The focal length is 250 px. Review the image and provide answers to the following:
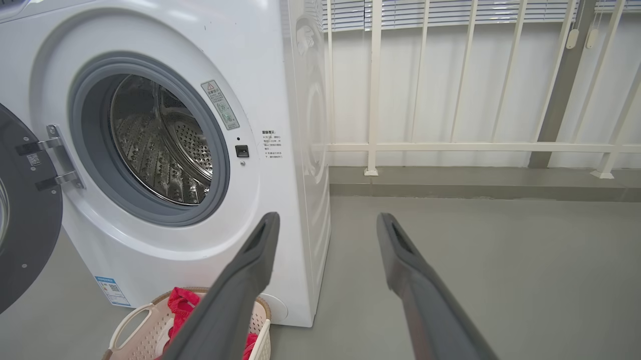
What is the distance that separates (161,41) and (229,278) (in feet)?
1.493

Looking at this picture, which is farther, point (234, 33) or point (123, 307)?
point (123, 307)

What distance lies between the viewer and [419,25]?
43.61 inches

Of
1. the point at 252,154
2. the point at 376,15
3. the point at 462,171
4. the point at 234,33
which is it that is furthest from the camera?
the point at 462,171

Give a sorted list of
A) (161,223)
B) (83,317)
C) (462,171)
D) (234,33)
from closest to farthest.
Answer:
(234,33), (161,223), (83,317), (462,171)

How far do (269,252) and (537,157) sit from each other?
5.551 ft

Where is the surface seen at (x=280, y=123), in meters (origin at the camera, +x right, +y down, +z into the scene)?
(-0.062, -0.121, 0.385)

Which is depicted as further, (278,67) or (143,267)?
(143,267)

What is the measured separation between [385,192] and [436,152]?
16.68 inches

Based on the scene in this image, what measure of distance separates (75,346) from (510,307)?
3.809ft

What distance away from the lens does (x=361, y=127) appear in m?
1.385

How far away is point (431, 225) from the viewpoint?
1017 mm

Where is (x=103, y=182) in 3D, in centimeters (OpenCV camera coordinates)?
(-46.4, -3.9, 51.4)

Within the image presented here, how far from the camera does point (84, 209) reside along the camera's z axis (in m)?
0.541

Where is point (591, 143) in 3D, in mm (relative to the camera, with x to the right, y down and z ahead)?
(1399, -293, 1188)

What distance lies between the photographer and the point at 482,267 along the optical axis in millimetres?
782

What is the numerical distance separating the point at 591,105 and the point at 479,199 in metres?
0.774

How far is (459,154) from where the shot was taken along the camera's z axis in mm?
1384

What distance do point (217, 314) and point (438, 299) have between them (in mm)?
59

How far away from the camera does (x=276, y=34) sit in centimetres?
33.2

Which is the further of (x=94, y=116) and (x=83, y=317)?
(x=83, y=317)

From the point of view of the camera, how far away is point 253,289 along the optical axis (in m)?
0.078

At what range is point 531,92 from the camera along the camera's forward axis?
117.8 centimetres
